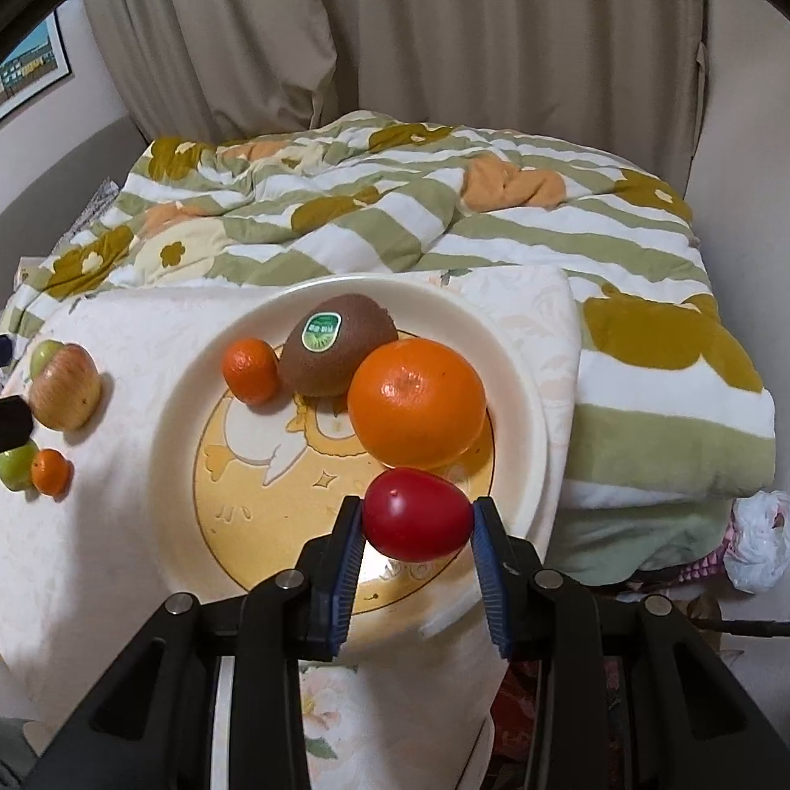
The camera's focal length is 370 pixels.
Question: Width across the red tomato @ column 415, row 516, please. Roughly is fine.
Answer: 3 cm.

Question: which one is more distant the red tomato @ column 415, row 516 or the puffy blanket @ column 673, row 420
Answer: The puffy blanket.

